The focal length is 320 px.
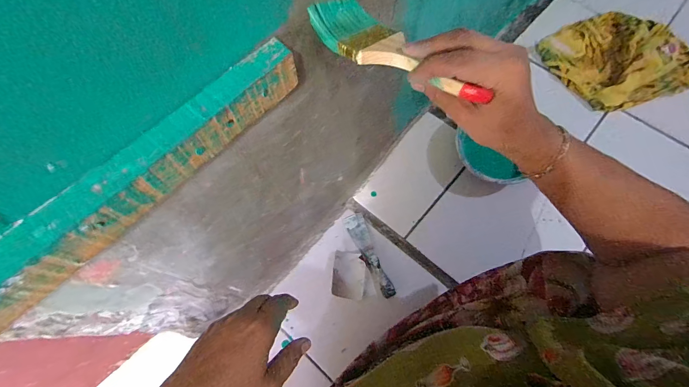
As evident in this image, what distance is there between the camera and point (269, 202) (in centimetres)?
49.8

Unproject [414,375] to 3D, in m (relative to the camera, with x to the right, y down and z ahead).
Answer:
(0.063, 0.166, 0.291)

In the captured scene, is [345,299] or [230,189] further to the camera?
[345,299]

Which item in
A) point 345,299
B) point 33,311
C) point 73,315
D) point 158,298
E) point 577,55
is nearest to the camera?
point 33,311

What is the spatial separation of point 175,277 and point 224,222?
0.09 metres

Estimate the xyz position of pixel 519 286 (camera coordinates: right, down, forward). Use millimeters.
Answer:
(225, 119, 410)

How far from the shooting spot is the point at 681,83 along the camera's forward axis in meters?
0.85

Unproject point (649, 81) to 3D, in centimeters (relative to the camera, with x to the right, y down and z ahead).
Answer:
(75.1, -27.7, 78.3)

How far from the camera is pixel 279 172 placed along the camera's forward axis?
1.519 feet

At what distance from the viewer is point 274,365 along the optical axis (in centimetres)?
27.0

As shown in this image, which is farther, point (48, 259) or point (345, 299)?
point (345, 299)

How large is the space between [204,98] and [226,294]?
0.43 metres

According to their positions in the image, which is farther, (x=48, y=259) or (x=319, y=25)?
(x=319, y=25)

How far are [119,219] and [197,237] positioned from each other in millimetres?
157

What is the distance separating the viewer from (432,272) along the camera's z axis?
0.73 metres

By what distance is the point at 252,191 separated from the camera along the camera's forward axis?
0.43 m

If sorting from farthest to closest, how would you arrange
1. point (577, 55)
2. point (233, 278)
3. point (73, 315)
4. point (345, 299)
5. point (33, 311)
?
point (577, 55), point (345, 299), point (233, 278), point (73, 315), point (33, 311)

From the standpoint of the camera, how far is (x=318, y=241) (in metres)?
0.76

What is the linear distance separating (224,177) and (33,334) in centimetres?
21.7

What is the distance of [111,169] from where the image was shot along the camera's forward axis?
9.25 inches

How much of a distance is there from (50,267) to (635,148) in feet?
3.79

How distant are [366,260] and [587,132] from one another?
2.181 ft

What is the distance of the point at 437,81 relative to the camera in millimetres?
277
